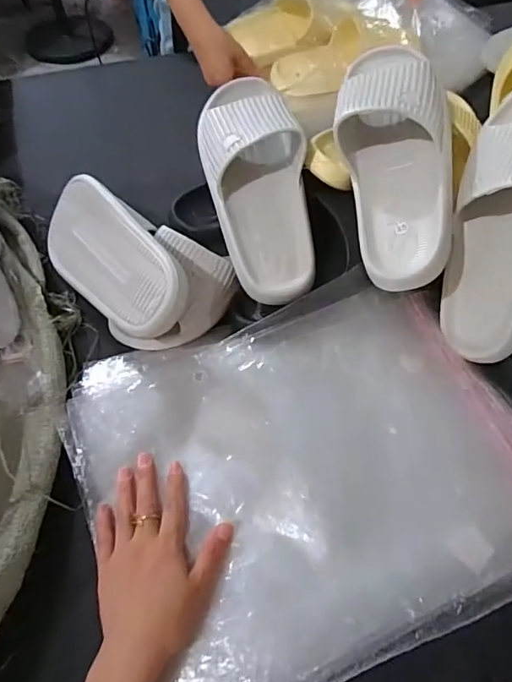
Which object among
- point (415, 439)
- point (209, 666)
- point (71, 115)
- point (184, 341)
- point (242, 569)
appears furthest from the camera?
point (71, 115)

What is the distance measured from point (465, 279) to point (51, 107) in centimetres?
70.7

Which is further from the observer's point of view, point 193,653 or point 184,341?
point 184,341

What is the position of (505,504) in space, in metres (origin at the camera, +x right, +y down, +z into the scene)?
(0.220, 0.144, 0.408)

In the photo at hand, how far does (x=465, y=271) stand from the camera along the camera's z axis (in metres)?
0.498

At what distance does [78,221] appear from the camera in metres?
0.565

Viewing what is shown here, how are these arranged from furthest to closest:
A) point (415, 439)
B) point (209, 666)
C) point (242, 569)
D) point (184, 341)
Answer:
point (184, 341)
point (415, 439)
point (242, 569)
point (209, 666)

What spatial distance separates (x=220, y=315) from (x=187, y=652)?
1.022 ft

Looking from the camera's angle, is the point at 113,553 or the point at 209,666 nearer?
the point at 209,666

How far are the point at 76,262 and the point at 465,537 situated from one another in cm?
48.2

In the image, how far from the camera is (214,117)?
551 mm

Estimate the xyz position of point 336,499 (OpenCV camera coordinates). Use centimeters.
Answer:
(7.4, 14.3, 42.8)

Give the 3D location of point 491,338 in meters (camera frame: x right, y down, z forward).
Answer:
(0.238, -0.002, 0.467)

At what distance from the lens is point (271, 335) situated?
0.505 meters

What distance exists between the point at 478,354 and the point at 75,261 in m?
0.450

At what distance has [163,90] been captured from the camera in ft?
2.789

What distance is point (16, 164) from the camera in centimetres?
70.1

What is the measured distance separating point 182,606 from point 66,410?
20.4 cm

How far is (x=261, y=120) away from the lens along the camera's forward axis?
0.529m

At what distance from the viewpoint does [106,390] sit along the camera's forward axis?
0.472 meters

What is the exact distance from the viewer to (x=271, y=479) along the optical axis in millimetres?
441

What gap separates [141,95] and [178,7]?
189mm

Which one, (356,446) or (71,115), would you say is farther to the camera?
(71,115)
